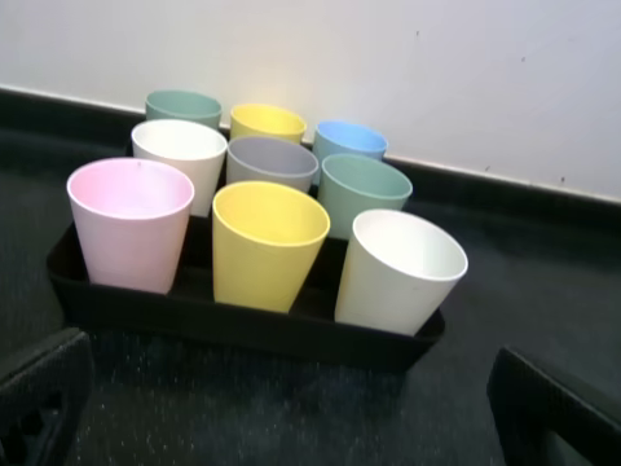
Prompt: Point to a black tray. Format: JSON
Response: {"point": [239, 329]}

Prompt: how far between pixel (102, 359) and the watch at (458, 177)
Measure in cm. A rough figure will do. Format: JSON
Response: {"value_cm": null}

